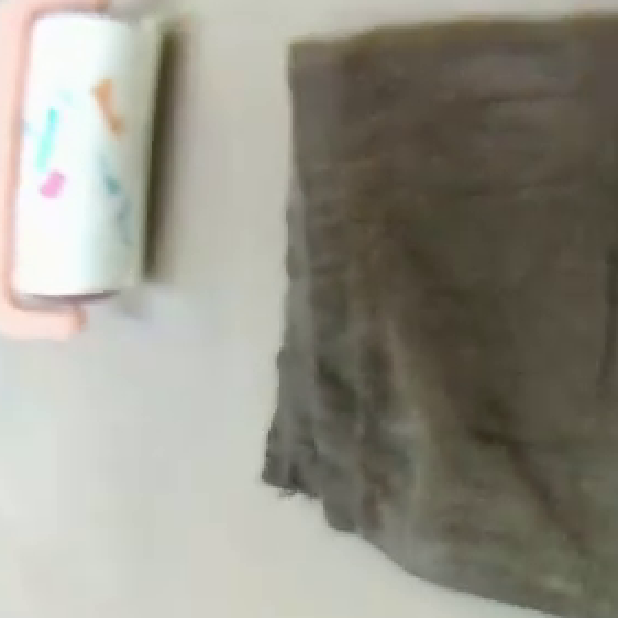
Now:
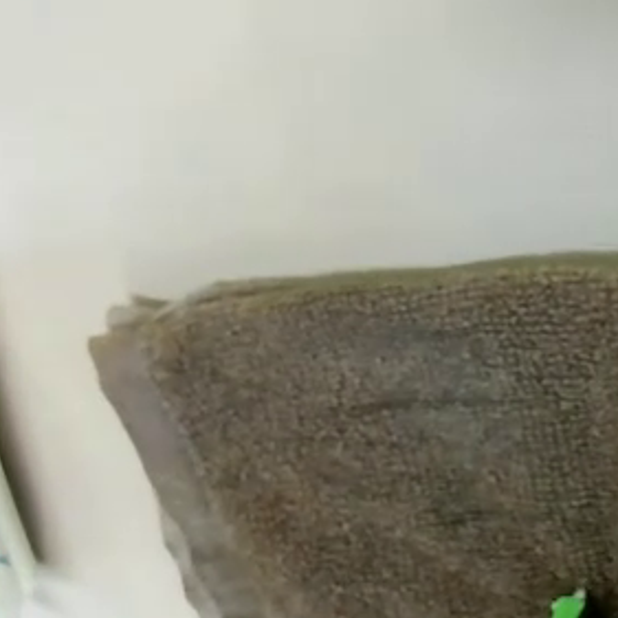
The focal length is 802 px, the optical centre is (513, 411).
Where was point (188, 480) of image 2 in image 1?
[326, 156]
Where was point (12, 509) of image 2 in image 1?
[145, 211]
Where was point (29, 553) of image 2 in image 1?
[142, 254]
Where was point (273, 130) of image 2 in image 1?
out of view
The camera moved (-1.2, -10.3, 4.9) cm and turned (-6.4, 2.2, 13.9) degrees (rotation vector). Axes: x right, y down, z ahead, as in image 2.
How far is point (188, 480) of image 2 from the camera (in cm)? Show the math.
Match in image 1: (326, 156)
Lens distortion: too large to triangulate
Depth ≈ 17.5 cm
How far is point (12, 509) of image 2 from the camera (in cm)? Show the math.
Match in image 1: (145, 211)
Lens distortion: too large to triangulate
Depth ≈ 22.5 cm
